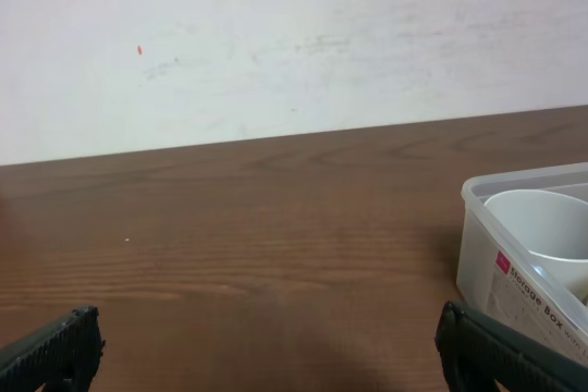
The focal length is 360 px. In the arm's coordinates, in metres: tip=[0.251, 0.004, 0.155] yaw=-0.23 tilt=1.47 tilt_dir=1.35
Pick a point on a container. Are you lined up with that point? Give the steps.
Container: pixel (510, 289)
Spot straight below the gripper: below the image
Gap right in the image ~ 0.143 m
Gap up in the image ~ 0.089 m
Image right, in the arm's axes = (cos(yaw), sin(yaw)) = (cos(-0.23), sin(-0.23)) = (0.974, -0.228)
Image up, in the arm's axes = (-sin(yaw), cos(yaw)) = (0.228, 0.974)
Move = gap right * image right + gap up * image up = 0.143 * (0.974, -0.228) + 0.089 * (0.228, 0.974) = (0.160, 0.054) m
Goal = tip + move = (0.251, 0.004) + (0.160, 0.054) = (0.411, 0.058) m
Length of the move = sqrt(0.160**2 + 0.054**2) = 0.169 m
Lined up (within 0.02 m)? 0.169 >= 0.02, so no
